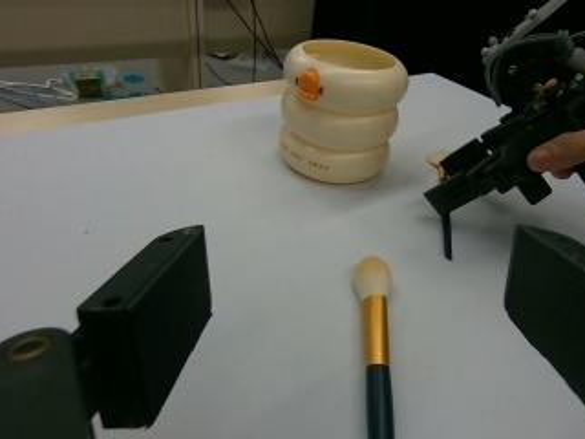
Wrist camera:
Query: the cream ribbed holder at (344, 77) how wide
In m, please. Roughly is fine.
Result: The cream ribbed holder at (344, 77) has a width of 0.10m.
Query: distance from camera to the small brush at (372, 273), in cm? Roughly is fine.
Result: Along the camera's viewing axis, the small brush at (372, 273) is 25cm out.
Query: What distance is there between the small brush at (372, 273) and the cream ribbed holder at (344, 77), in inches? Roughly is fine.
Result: Measured in 3D, the distance from the small brush at (372, 273) to the cream ribbed holder at (344, 77) is 6in.
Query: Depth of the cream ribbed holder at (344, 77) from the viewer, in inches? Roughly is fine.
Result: In camera coordinates, the cream ribbed holder at (344, 77) has a depth of 11in.
